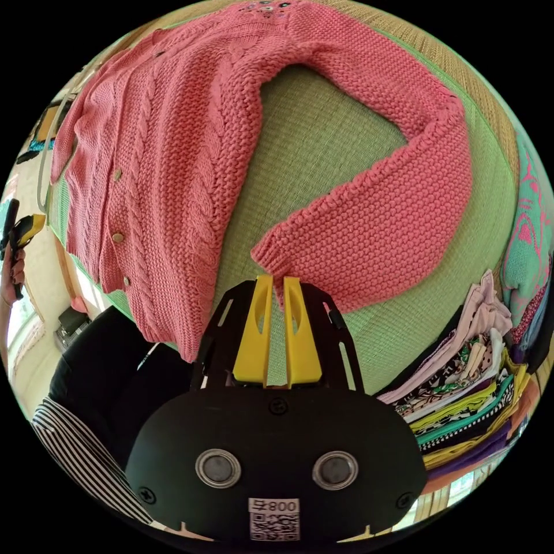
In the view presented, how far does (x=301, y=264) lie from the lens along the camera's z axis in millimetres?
147

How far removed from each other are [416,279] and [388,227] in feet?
0.188

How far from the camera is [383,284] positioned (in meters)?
0.136

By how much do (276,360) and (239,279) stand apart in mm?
138

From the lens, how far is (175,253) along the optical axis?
14.0 centimetres

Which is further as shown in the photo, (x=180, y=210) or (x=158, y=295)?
(x=158, y=295)

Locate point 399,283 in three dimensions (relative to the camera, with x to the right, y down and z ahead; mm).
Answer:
(116, 1, 130)

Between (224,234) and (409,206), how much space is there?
0.174 metres

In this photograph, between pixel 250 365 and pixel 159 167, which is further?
pixel 159 167

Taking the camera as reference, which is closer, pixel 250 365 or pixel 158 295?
pixel 250 365

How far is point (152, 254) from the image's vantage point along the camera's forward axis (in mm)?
165

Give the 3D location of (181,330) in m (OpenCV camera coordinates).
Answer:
(-0.126, 0.063, 0.185)

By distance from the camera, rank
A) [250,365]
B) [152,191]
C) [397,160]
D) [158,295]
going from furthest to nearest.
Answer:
[158,295]
[152,191]
[397,160]
[250,365]

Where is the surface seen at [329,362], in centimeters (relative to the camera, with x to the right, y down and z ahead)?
(2.3, 3.6, 6.5)

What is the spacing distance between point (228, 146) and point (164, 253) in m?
0.120

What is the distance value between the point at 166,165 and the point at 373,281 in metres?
0.224

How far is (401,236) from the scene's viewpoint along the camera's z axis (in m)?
0.115

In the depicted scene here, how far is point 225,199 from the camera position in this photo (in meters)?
0.121

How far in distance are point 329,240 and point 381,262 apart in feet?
0.175

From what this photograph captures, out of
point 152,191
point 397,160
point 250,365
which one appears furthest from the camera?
point 152,191

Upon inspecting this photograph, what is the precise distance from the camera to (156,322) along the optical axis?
0.204 metres

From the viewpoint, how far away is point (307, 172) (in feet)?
0.396

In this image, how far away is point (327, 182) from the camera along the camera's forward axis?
0.122 m
